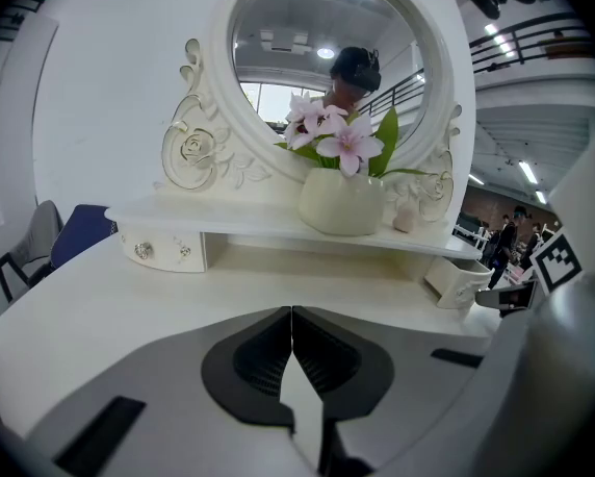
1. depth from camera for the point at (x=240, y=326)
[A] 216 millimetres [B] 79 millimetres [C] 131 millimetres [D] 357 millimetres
B
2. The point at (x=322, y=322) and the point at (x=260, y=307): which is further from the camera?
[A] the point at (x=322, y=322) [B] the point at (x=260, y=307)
B
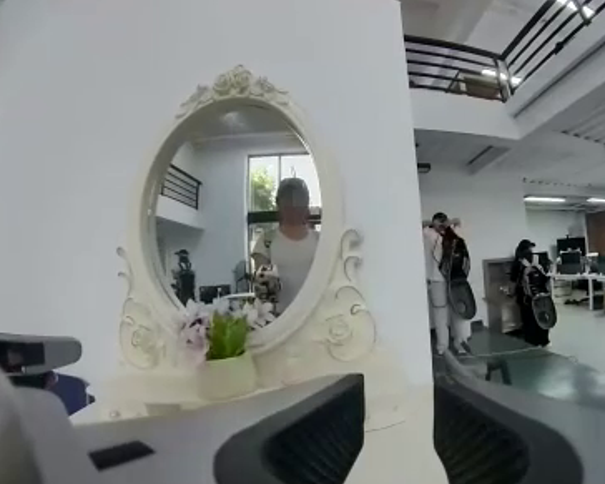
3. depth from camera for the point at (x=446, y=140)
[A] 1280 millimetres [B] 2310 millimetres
B
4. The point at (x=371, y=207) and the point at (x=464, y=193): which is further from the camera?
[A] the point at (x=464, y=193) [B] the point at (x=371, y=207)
A
